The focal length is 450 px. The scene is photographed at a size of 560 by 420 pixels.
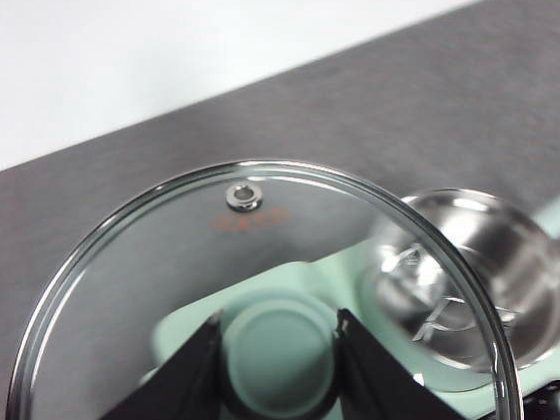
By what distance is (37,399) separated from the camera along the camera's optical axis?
0.453 feet

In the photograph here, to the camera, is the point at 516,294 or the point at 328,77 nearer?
the point at 516,294

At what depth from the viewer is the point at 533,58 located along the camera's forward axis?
68.6cm

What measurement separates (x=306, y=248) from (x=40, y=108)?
1.619 feet

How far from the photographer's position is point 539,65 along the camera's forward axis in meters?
0.68

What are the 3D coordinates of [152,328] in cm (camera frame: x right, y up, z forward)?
(-4.6, -4.3, 16.4)

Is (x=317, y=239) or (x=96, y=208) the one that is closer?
(x=317, y=239)

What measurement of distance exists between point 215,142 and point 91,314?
0.48m

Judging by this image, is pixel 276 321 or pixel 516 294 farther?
pixel 516 294

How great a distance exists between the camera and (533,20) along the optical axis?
0.73m

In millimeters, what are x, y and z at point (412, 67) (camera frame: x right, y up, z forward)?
(196, 211, 681)

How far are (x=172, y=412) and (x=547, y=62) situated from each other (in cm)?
77.5

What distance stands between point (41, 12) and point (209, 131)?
0.23 meters

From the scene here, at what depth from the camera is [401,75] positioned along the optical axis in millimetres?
673

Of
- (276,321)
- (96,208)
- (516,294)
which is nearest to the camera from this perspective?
(276,321)

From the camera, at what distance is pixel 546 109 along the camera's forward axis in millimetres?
636

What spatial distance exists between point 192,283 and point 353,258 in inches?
2.48

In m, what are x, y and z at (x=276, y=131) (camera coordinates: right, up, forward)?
(-0.004, 0.107, 0.622)

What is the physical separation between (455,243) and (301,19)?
14.79 inches

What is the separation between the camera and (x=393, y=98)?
650 mm

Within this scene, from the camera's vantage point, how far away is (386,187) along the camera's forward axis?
22.64 inches

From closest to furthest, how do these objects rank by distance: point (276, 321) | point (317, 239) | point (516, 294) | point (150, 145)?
point (276, 321), point (317, 239), point (516, 294), point (150, 145)

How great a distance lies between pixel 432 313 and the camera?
0.17 meters
